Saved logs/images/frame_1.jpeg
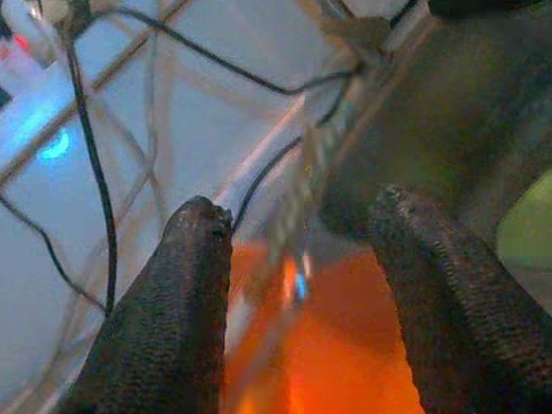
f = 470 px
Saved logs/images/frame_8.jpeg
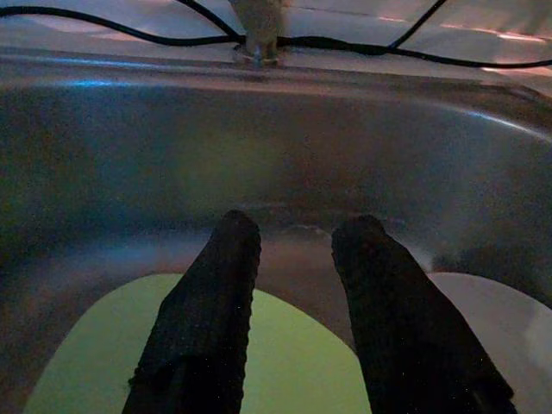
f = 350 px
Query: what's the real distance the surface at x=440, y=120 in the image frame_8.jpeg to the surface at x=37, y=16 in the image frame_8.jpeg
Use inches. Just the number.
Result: 13.8
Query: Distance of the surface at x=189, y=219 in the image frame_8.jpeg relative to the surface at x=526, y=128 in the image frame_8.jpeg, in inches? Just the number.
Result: 11.8
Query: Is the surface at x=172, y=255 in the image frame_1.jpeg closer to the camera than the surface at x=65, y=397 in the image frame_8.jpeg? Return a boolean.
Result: True
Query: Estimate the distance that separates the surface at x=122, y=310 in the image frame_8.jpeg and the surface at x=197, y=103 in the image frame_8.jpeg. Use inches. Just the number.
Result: 6.8
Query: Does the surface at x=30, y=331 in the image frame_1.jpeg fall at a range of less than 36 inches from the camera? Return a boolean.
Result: True
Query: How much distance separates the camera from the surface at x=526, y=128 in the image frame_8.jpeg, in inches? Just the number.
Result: 11.2
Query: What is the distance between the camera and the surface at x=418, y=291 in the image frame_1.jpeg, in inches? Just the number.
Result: 3.2
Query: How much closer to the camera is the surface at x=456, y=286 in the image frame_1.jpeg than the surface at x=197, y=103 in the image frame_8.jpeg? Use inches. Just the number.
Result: 7.7
